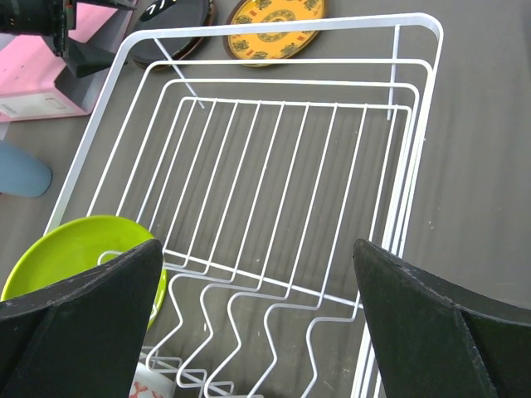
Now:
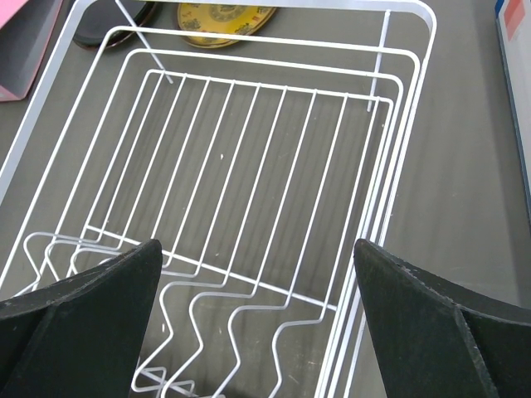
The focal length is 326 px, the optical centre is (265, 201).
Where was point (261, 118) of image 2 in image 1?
[287, 134]
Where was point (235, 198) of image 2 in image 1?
[265, 208]
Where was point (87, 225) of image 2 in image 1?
hidden
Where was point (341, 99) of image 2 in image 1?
[361, 110]
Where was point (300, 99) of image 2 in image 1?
[323, 113]
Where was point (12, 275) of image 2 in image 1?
hidden
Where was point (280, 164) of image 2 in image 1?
[306, 175]
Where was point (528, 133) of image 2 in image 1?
out of view
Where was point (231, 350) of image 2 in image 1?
[268, 351]
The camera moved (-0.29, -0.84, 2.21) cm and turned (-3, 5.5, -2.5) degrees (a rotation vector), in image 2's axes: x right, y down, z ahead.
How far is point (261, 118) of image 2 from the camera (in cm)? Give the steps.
In image 1: (287, 134)
Lens distortion: small
Without the rotation = (287, 134) rotated by (3, -5.5, 2.5) degrees = (259, 117)
Shift in x = 259 - 261 = -2 px, too small to triangulate
Estimated depth ~ 35.7 cm
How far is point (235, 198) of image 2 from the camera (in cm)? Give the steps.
In image 1: (265, 208)
Lens distortion: small
Without the rotation = (265, 208) rotated by (3, -5.5, 2.5) degrees = (234, 190)
Shift in y = 190 - 198 = -8 px, too small to triangulate
Estimated depth ~ 33.9 cm
